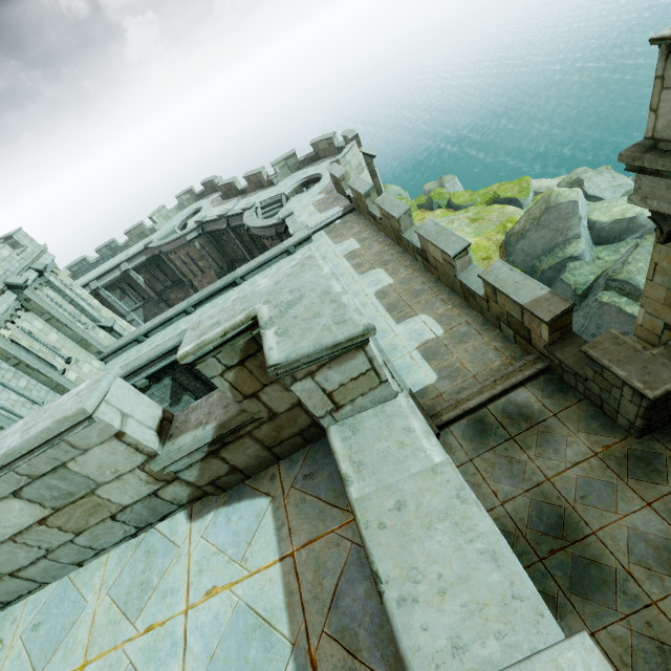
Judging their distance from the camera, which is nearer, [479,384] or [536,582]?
[536,582]

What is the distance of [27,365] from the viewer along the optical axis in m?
14.4

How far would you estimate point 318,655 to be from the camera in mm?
2268

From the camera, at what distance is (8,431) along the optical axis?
9.80ft

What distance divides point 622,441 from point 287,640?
6.97 meters

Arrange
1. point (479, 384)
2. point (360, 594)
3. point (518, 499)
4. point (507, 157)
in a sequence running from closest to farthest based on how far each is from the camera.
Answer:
1. point (360, 594)
2. point (518, 499)
3. point (479, 384)
4. point (507, 157)

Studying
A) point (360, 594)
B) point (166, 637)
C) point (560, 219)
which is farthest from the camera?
point (560, 219)

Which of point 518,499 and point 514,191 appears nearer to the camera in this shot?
point 518,499

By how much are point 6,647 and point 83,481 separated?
7.11 ft

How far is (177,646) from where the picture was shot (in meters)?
2.68

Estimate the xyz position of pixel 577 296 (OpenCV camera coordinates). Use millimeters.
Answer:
(14586, -2373, 20250)

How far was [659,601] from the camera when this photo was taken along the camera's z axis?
4863 mm

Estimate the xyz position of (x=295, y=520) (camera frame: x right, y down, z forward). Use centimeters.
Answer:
(-36, 164, 297)

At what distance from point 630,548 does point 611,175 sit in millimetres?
29278

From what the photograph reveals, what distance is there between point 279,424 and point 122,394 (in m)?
1.41

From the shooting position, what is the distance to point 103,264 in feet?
117

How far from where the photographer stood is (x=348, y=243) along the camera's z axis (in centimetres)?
1664

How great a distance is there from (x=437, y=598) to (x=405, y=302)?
35.5 ft

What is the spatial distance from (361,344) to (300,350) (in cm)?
39

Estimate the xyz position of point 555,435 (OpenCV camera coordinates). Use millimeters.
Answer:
(4501, 2052, 6875)

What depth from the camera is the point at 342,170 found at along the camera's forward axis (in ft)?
61.5

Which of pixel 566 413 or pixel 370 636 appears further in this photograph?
pixel 566 413

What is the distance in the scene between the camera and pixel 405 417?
92.8 inches
